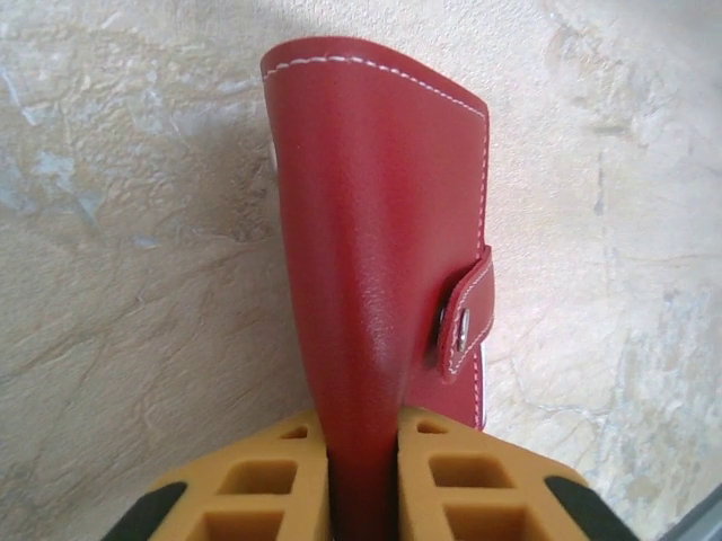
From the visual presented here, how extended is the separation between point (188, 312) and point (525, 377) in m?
0.122

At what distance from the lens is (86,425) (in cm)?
8.7

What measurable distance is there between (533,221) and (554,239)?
0.015 metres

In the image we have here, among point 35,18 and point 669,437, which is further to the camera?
point 669,437

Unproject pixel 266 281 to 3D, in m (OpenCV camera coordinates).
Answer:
(-0.021, 0.003, 0.106)

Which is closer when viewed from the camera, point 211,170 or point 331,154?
point 331,154

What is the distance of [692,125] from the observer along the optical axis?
22.2 centimetres

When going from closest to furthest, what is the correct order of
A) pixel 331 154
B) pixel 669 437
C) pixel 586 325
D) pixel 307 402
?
pixel 331 154 < pixel 307 402 < pixel 586 325 < pixel 669 437

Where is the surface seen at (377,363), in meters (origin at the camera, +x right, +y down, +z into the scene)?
(0.003, 0.015, 0.071)

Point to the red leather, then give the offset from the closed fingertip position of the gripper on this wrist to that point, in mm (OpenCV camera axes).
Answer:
(378, 225), offset (3, -41, -23)

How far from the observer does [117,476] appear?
0.297 ft

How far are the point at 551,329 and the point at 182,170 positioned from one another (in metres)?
0.141

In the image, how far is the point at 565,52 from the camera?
163mm

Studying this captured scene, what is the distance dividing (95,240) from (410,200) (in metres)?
0.062

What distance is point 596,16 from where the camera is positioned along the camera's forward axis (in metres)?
0.171

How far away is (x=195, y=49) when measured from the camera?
0.094 meters

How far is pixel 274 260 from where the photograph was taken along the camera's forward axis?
10.6 cm

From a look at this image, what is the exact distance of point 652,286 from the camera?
209 mm
